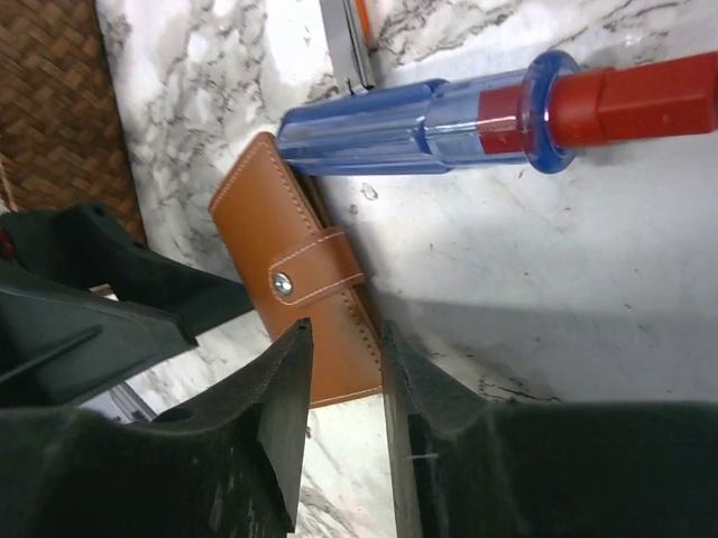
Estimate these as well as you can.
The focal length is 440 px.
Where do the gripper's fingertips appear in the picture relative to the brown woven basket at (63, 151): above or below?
below
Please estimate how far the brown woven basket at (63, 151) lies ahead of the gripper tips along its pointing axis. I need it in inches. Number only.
6.9
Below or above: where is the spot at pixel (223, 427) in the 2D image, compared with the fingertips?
below
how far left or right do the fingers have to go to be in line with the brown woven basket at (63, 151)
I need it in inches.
left 7.8
